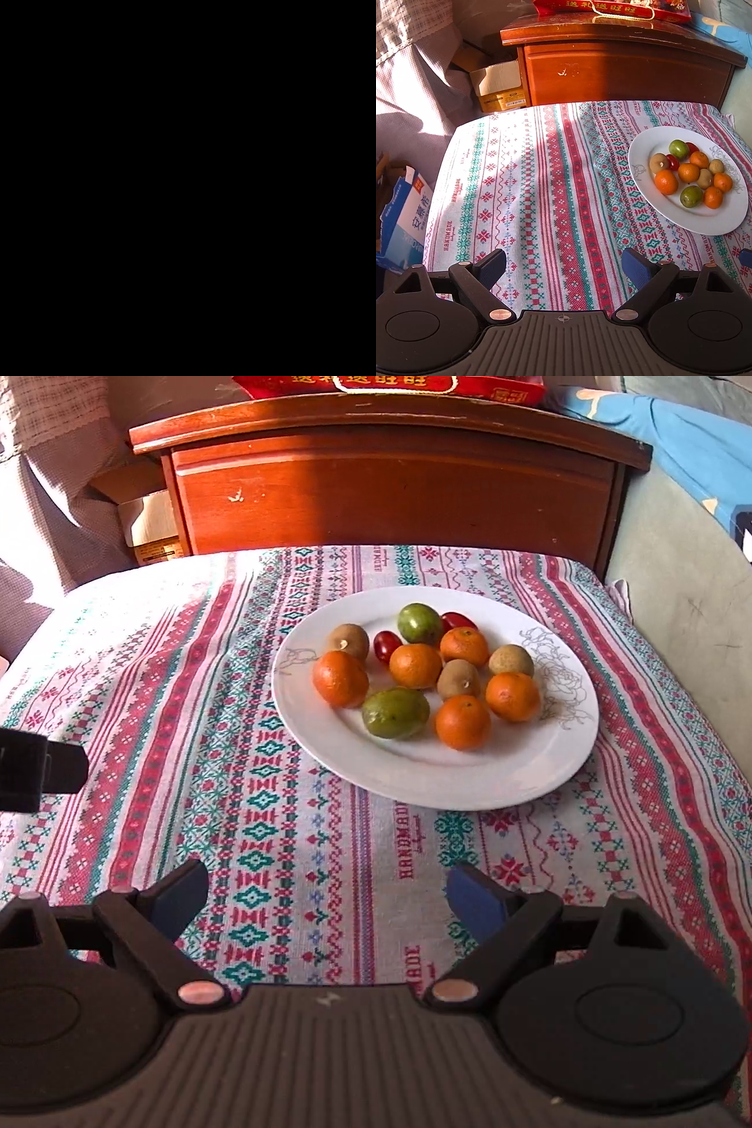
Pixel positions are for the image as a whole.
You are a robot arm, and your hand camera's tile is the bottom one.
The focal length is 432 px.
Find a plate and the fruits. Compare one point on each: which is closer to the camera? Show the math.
Plate: pixel (449, 781), depth: about 20.6 cm
Fruits: pixel (417, 664), depth: about 23.8 cm
Comparison: 20.6 < 23.8
Closer: plate
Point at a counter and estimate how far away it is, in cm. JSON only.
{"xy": [247, 752], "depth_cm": 24.1}
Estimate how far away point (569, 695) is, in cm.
23.8
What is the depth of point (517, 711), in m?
0.220
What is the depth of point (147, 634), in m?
0.333
